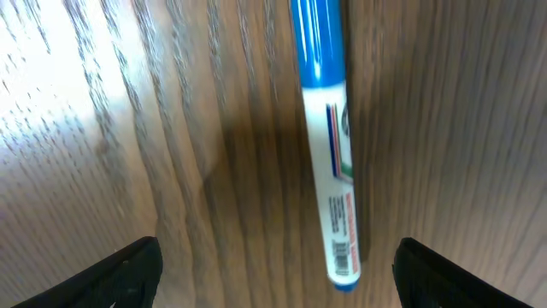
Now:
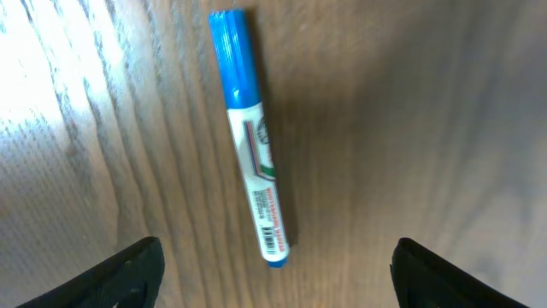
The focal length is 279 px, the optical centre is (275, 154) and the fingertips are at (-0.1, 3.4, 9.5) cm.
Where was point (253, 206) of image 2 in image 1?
[323, 215]
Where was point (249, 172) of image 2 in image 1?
[326, 173]
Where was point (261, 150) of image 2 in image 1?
[343, 144]
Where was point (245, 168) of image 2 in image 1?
[319, 168]
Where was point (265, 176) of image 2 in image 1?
[345, 178]
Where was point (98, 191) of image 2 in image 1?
[134, 196]
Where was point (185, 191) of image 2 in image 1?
[238, 196]
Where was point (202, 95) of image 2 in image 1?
[267, 72]
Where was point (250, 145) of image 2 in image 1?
[331, 138]
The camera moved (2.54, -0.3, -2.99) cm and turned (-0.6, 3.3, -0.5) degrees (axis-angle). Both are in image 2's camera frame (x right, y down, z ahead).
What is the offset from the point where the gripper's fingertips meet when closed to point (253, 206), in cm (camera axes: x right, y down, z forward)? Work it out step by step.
Match in image 1: (323, 215)
Lens distortion: small
With the camera's turn undone = (323, 215) rotated by (0.6, -3.3, 0.5) degrees = (306, 212)
Parallax in x = 306 - 253 = 53 px
Pixels from centre = 306 - 275 = 31 px
Depth = (focal length * move right - pixels from centre * move ahead) / parallax = (279 * 2.54 - 31 * (-2.99)) / 53 = (708.66 - (-92.69)) / 53 = 801.35 / 53 = 15.1 cm
Right of the camera = (x - centre x) * depth / focal length = (253 - 275) * 15.1 / 279 = -1.2 cm
Down from the camera = (y - centre y) * depth / focal length = (206 - 154) * 15.1 / 279 = 2.8 cm
From the fingertips = (right, down, depth) - fingertips = (-1.2, 2.8, 15.1) - (-0.1, 3.4, 9.5) = (-1.1, -0.6, 5.6) cm
If I closed now, would that point be between the fingertips? no
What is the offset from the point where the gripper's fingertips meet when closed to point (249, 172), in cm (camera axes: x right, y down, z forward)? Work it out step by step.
Match in image 1: (326, 173)
Lens distortion: small
With the camera's turn undone = (326, 173) rotated by (0.6, -3.3, 0.5) degrees = (309, 170)
Parallax in x = 309 - 249 = 60 px
Pixels from centre = 309 - 275 = 34 px
Depth = (focal length * move right - pixels from centre * move ahead) / parallax = (279 * 2.54 - 34 * (-2.99)) / 60 = (708.66 - (-101.66)) / 60 = 810.32 / 60 = 13.5 cm
Right of the camera = (x - centre x) * depth / focal length = (249 - 275) * 13.5 / 279 = -1.3 cm
Down from the camera = (y - centre y) * depth / focal length = (172 - 154) * 13.5 / 279 = 0.9 cm
From the fingertips = (right, down, depth) - fingertips = (-1.3, 0.9, 13.5) - (-0.1, 3.4, 9.5) = (-1.2, -2.5, 4.0) cm
If I closed now, would that point be between the fingertips? no
